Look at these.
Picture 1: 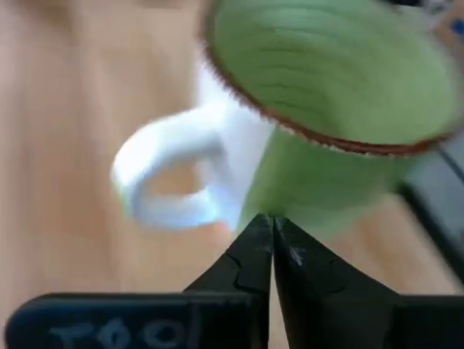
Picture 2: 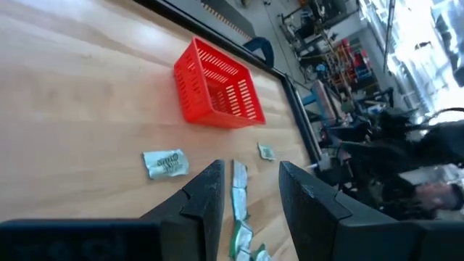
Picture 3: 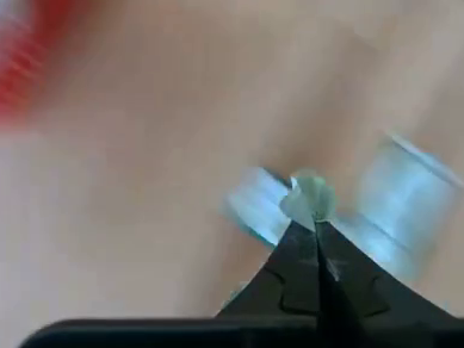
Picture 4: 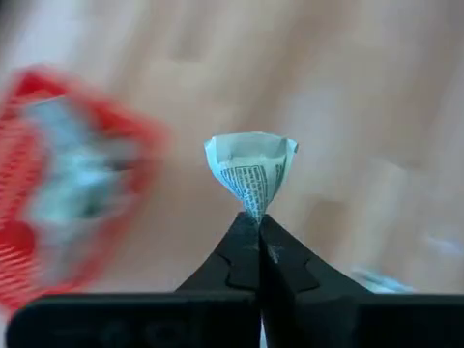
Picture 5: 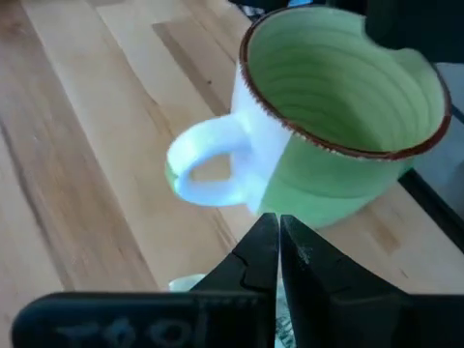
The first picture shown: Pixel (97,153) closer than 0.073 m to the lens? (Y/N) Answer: N.
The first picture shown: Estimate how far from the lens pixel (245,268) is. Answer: 0.068 m.
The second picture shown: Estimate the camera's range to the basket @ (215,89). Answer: 0.418 m.
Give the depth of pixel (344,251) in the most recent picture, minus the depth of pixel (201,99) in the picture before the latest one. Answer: -0.078 m.
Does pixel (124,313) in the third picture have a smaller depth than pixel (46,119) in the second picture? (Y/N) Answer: N.
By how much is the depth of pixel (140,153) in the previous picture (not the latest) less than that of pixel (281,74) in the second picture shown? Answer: 0.547 m.
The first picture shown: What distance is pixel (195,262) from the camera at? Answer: 0.156 m.
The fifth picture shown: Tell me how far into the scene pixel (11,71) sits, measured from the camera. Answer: 0.241 m.
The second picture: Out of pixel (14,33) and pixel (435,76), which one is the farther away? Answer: Pixel (435,76).
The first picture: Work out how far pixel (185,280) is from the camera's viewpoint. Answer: 0.151 m.
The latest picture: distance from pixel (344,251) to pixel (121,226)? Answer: 0.137 m.
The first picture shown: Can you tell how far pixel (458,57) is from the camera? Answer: 2.038 m.
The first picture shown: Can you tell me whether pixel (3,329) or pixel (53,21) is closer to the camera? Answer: Pixel (3,329).
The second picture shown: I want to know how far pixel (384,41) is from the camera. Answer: 3.353 m.
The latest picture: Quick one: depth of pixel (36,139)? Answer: 0.212 m.
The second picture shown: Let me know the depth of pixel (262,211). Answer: 0.397 m.
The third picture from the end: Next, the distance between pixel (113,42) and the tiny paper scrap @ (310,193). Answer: 0.141 m.
